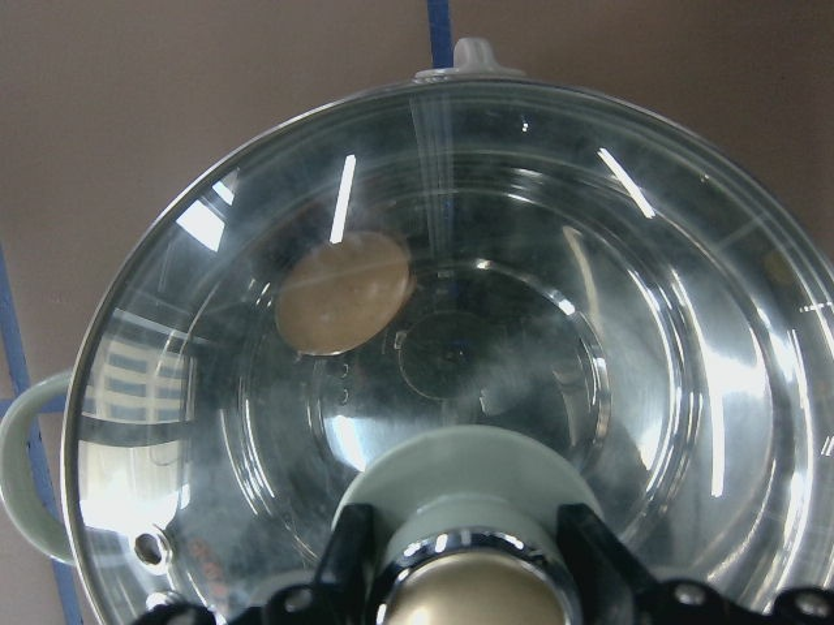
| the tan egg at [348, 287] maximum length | 6 centimeters. |
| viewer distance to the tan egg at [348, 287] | 23 centimeters. |
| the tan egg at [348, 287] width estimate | 4 centimeters. |
